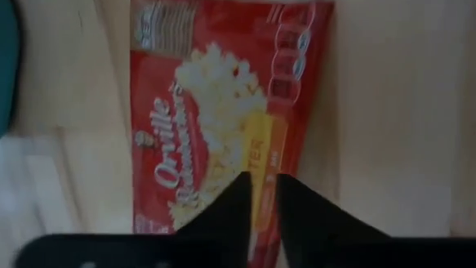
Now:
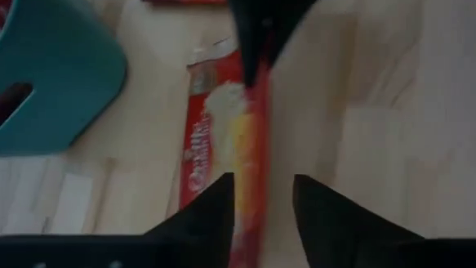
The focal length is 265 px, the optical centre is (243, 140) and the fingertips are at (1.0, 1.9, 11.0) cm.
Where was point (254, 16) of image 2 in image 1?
out of view
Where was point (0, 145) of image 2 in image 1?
out of view
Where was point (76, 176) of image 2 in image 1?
[36, 158]
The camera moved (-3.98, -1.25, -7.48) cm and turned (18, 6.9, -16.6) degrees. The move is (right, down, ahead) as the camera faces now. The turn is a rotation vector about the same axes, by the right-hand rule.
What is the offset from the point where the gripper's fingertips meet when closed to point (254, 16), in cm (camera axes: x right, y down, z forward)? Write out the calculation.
Match in image 1: out of view, so can't triangulate
Estimated depth ≈ 14.5 cm
Right of the camera = (x − centre x) × depth ÷ focal length = (254 − 243) × 14.5 ÷ 265 = 0.6 cm
Down from the camera = (y − centre y) × depth ÷ focal length = (16 − 140) × 14.5 ÷ 265 = -6.8 cm
Offset = (right, down, depth) − fingertips = (0.6, -6.8, 14.5) − (1.0, 1.9, 11.0) = (-0.4, -8.7, 3.5) cm
If I closed now, would that point be between the fingertips? no
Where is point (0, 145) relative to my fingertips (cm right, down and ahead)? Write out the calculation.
Match in image 1: out of view, so can't triangulate
Estimated depth ≈ 21.9 cm
Right of the camera ≈ -20.4 cm
Down from the camera ≈ 0.4 cm
Offset = (right, down, depth) − fingertips = (-20.4, 0.4, 21.9) − (1.0, 1.9, 11.0) = (-21.4, -1.5, 10.9) cm
If I closed now, would that point be between the fingertips? no
